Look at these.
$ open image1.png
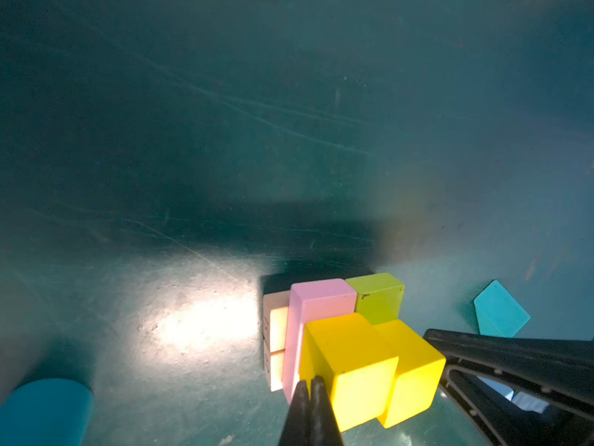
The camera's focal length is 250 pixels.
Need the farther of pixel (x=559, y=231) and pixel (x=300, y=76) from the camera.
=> Pixel (x=559, y=231).
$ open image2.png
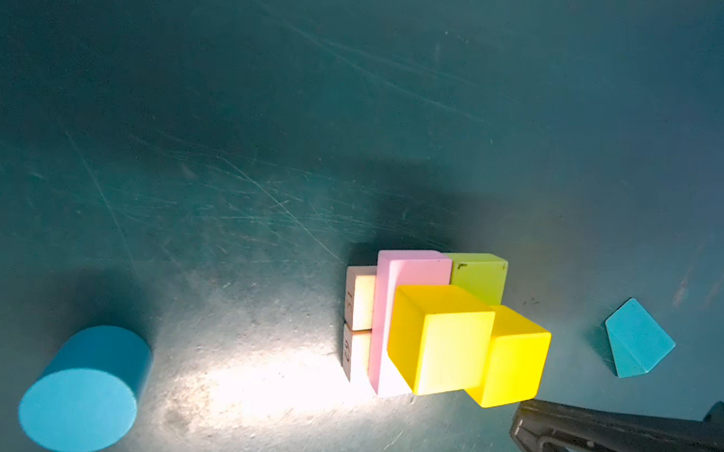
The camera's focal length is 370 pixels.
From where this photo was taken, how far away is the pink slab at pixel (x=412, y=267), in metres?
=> 0.150 m.
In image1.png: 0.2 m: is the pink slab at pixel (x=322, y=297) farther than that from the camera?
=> No.
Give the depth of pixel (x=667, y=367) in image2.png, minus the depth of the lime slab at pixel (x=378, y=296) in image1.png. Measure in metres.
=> 0.153 m.
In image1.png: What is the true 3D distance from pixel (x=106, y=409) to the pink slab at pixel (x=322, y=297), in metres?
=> 0.114 m.
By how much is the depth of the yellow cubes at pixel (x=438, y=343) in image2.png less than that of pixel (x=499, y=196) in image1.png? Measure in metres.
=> 0.059 m.
